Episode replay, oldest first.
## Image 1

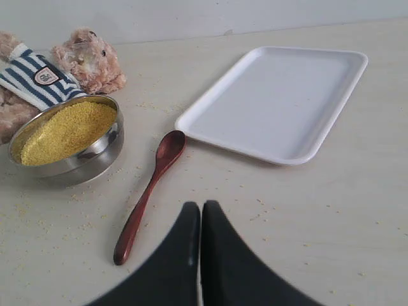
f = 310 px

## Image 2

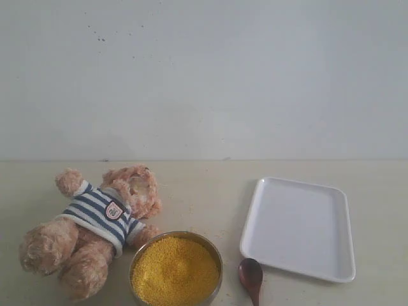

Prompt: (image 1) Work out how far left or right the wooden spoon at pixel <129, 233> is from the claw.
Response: Left: 7.0 cm.

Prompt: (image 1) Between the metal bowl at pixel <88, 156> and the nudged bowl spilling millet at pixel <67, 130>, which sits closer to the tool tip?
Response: The metal bowl.

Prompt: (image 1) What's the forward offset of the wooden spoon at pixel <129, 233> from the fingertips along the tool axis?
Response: 16.2 cm.

